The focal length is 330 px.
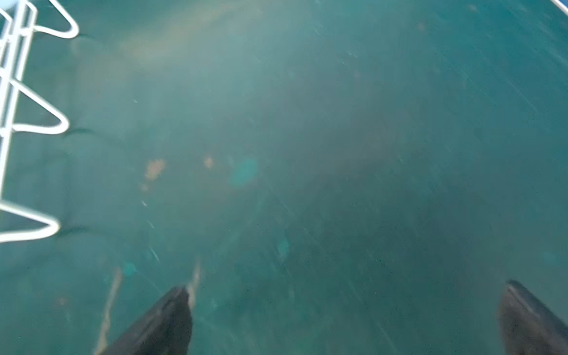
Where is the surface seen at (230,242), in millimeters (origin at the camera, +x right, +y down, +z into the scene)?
(-30, 34, 211)

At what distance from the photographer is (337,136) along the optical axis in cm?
20.8

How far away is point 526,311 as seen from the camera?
79 millimetres

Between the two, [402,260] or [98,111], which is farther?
[98,111]

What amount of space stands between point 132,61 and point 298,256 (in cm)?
22.1

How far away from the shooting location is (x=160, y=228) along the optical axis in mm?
231

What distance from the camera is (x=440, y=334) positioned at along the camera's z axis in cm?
16.0

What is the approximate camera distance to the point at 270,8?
0.266 m

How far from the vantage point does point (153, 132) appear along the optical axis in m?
0.261

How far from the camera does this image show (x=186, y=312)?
0.356 feet

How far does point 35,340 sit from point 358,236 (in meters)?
0.196

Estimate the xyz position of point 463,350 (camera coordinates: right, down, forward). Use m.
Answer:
(0.084, 0.074, 0.155)

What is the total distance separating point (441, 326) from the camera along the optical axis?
0.160m

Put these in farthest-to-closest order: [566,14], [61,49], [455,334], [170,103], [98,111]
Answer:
1. [61,49]
2. [98,111]
3. [170,103]
4. [566,14]
5. [455,334]

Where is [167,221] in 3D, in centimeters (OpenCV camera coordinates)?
(-7.2, 2.3, 23.1)

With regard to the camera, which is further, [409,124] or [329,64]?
[329,64]

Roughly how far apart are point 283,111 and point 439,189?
113 millimetres

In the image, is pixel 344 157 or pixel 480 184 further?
pixel 344 157

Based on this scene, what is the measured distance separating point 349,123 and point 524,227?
112 millimetres

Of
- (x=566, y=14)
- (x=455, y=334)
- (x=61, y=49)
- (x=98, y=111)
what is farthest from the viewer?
(x=61, y=49)

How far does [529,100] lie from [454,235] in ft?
0.301

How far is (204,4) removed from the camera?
0.294 m

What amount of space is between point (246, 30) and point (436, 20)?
0.154 meters
